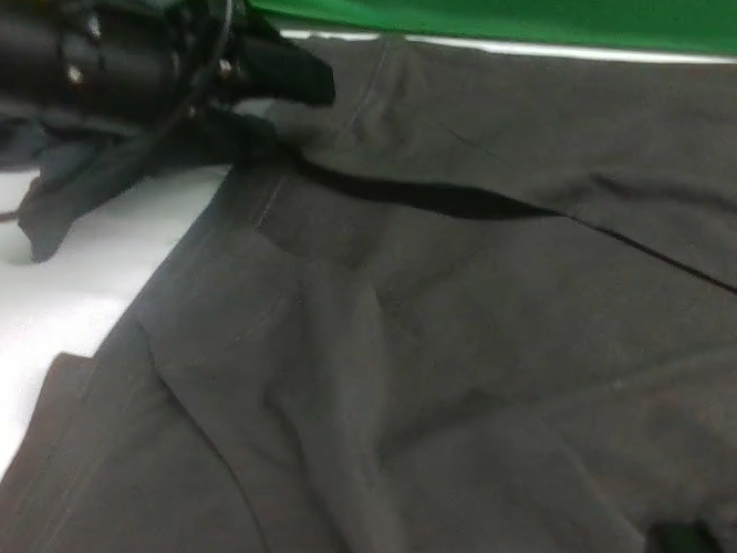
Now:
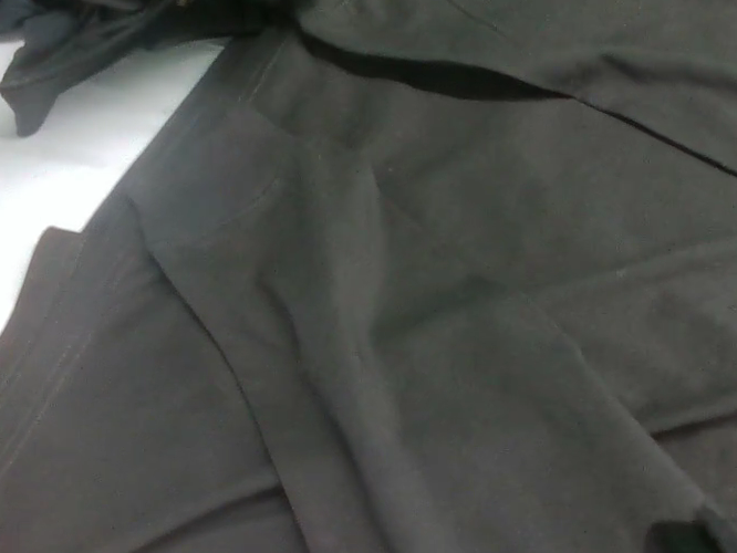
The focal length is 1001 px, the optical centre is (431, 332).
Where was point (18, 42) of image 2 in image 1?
[34, 172]
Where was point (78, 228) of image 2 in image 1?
[88, 353]
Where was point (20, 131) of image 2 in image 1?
[35, 257]
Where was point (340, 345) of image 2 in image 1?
[345, 462]
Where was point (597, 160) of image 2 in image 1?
[590, 275]
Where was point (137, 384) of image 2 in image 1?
[147, 505]
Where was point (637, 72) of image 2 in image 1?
[626, 189]
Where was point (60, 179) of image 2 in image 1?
[71, 306]
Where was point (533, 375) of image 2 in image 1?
[536, 488]
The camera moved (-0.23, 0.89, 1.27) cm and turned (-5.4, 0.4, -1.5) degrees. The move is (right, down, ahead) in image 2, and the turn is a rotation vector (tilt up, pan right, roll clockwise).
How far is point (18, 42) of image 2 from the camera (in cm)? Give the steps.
In image 1: (34, 172)
Lens distortion: small
Corrected for the turn = (34, 172) rotated by (5.4, -0.4, 1.5) degrees = (23, 62)
Shift in y = 62 - 42 = 20 px
Pixels from centre = 62 - 332 = -270 px
Depth = (focal length * move down - pixels from centre * move ahead) / shift = (1001 * 0.89 - (-270) * 1.27) / 20 = (890.89 - (-342.9)) / 20 = 1233.79 / 20 = 61.7 cm
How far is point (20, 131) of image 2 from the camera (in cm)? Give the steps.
In image 1: (35, 257)
Lens distortion: small
Corrected for the turn = (35, 257) rotated by (5.4, -0.4, 1.5) degrees = (25, 150)
Shift in y = 150 - 131 = 19 px
Pixels from centre = 150 - 332 = -182 px
Depth = (focal length * move down - pixels from centre * move ahead) / shift = (1001 * 0.89 - (-182) * 1.27) / 19 = (890.89 - (-231.14)) / 19 = 1122.03 / 19 = 59.1 cm
